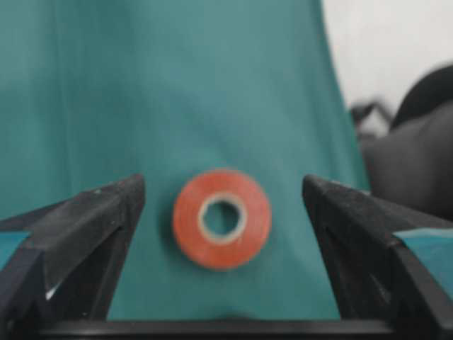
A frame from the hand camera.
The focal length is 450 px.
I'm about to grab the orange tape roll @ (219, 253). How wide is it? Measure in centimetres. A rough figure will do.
I'd put it at 7 cm.
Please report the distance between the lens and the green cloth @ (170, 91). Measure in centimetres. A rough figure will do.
Roughly 37 cm from the viewpoint.
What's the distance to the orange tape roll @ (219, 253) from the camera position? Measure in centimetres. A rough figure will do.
34 cm.
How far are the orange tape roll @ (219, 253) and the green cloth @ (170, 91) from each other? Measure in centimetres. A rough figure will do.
Roughly 14 cm in a straight line.
